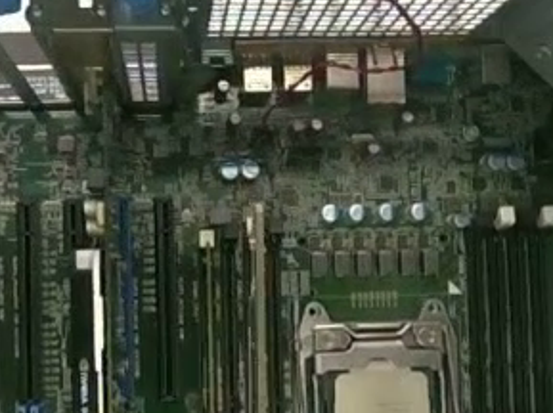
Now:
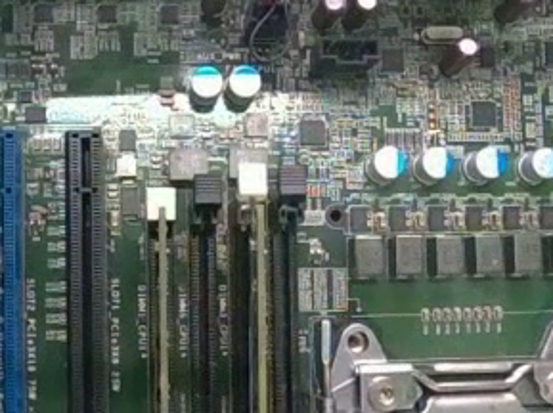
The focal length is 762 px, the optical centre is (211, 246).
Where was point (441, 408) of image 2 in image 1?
[360, 348]
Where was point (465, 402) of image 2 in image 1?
[374, 344]
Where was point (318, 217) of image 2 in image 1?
[292, 242]
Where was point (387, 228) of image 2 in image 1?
[331, 248]
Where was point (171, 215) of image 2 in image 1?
[212, 244]
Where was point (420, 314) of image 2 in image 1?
[349, 296]
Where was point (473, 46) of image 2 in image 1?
[377, 148]
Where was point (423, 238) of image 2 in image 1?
[351, 254]
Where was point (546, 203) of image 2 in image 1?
[422, 233]
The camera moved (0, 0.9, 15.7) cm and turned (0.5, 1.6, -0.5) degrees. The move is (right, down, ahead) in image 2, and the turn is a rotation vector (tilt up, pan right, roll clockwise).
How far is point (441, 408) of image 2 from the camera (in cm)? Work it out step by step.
Same point in image 1: (360, 348)
Lens distortion: small
Without the rotation = (360, 348) rotated by (-0.5, -1.6, 0.5) degrees = (337, 355)
Shift in x = 337 - 441 = -104 px
Pixels from centre = 337 - 211 = 126 px
Depth = (focal length * move right - pixels from centre * move ahead) / shift = (762 * 0 - 126 * 15.7) / (-104) = (0 - 1978.2) / (-104) = -1978.2 / (-104) = 19.0 cm
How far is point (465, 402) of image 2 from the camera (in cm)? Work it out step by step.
Same point in image 1: (374, 344)
Lens distortion: small
Without the rotation = (374, 344) rotated by (-0.5, -1.6, 0.5) degrees = (351, 352)
Shift in x = 351 - 465 = -114 px
Pixels from centre = 351 - 211 = 140 px
Depth = (focal length * move right - pixels from centre * move ahead) / shift = (762 * 0 - 140 * 15.7) / (-114) = (0 - 2198) / (-114) = -2198 / (-114) = 19.3 cm
